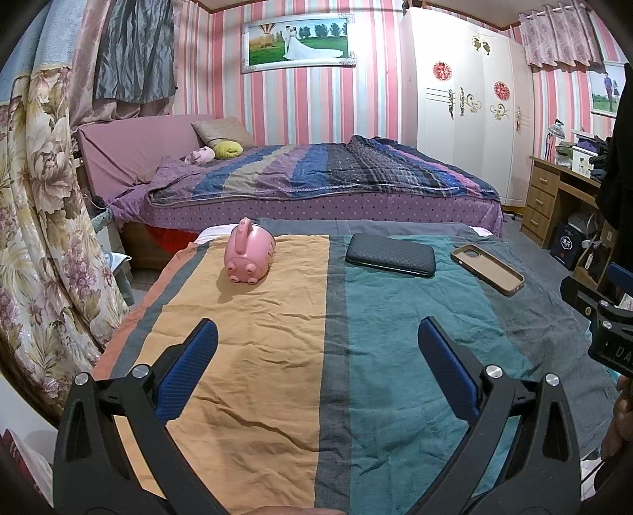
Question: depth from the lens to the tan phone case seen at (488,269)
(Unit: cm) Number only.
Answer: 35.8

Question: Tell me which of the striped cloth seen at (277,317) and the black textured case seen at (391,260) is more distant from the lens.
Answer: black textured case

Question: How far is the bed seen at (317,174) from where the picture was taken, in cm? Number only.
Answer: 98.7

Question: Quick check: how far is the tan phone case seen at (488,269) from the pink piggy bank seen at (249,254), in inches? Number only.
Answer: 15.9

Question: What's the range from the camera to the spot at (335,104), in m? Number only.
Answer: 2.419

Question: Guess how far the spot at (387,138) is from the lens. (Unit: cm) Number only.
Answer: 255.1

